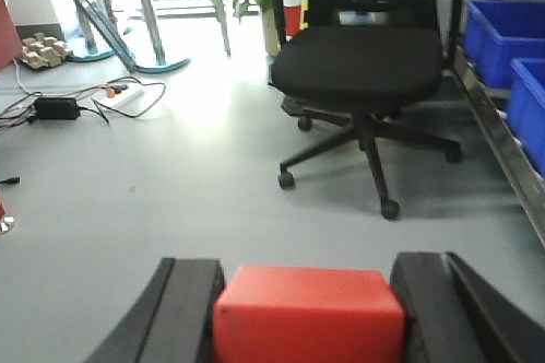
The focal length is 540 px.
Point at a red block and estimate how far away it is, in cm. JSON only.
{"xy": [309, 339], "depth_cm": 9.2}
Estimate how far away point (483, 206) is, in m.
1.639
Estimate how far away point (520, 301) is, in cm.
134.7
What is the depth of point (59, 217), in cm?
172.7
